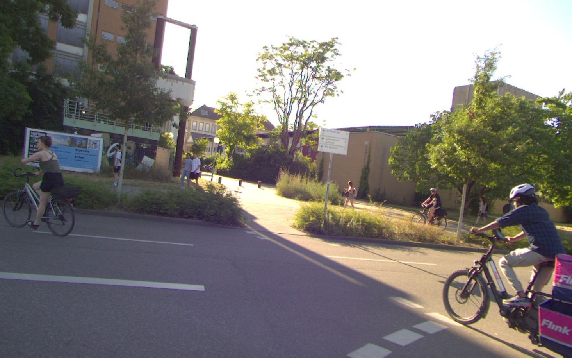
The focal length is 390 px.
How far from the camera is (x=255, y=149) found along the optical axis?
47810 mm

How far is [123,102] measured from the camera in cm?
1077

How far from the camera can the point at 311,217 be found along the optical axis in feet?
40.9

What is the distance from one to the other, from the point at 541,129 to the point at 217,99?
1501 inches

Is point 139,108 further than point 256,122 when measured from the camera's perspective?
No

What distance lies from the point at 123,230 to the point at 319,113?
39935mm

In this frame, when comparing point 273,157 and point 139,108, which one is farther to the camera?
point 273,157

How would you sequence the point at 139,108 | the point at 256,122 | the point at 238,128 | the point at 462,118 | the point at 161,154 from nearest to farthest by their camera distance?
the point at 139,108 < the point at 462,118 < the point at 161,154 < the point at 238,128 < the point at 256,122

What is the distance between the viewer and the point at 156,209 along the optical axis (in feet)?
36.4

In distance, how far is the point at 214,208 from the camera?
1142cm

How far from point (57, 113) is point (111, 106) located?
18.9 meters

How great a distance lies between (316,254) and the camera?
29.4 ft

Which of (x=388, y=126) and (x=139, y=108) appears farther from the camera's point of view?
(x=388, y=126)

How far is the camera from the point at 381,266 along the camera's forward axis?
8450 mm

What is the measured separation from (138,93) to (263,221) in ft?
18.5

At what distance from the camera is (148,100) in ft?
35.6

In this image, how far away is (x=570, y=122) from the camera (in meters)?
21.1

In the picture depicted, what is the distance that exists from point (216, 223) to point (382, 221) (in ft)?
17.9

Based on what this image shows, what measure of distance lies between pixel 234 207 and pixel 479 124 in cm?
896

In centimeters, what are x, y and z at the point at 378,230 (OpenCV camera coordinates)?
(313, 165, 1300)

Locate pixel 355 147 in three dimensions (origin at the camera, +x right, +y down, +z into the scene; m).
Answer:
(6.24, -2.73, 34.99)

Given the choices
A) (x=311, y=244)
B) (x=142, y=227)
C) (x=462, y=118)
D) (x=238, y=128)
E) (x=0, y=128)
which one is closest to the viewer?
(x=142, y=227)

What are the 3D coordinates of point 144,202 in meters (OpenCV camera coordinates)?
(-4.03, 0.65, 10.88)
